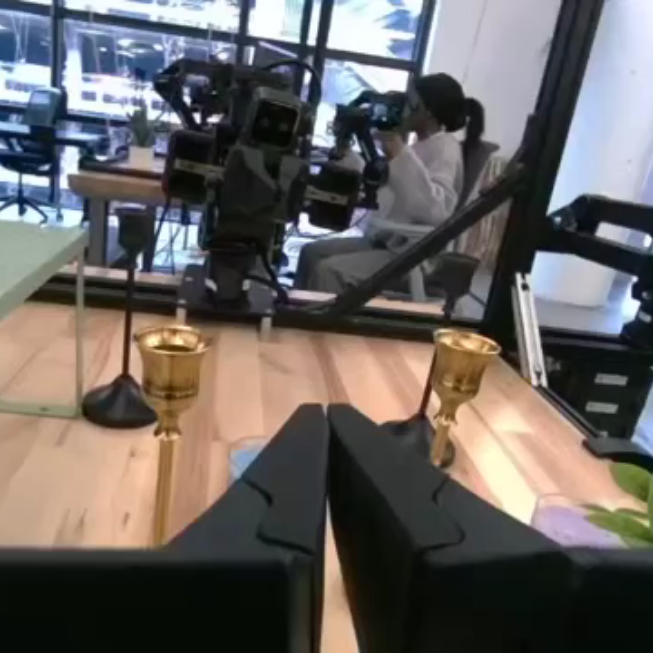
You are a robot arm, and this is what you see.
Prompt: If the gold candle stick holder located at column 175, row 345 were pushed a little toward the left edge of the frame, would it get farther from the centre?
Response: yes

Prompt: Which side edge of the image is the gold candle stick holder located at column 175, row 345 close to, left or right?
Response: left

